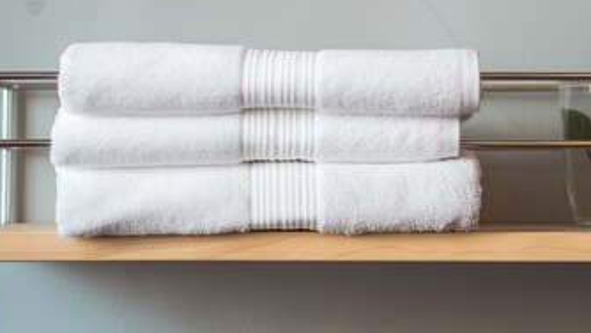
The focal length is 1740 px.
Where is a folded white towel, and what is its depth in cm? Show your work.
Location: (269, 199)
Edges: (57, 202), (478, 195)
Apparent size = sqrt((478 - 57)^2 + (202 - 195)^2) = 421 px
True size ≈ 33.2 cm
Depth = focal length * true size / apparent size = 1740 * 33.2 / 421 = 137.2 cm
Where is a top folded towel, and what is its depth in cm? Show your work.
Location: (264, 78)
Edges: (59, 78), (476, 82)
Apparent size = sqrt((476 - 59)^2 + (82 - 78)^2) = 417 px
True size ≈ 32.8 cm
Depth = focal length * true size / apparent size = 1740 * 32.8 / 417 = 136.9 cm
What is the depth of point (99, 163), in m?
1.374
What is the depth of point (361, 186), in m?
1.374
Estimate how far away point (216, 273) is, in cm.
157.3
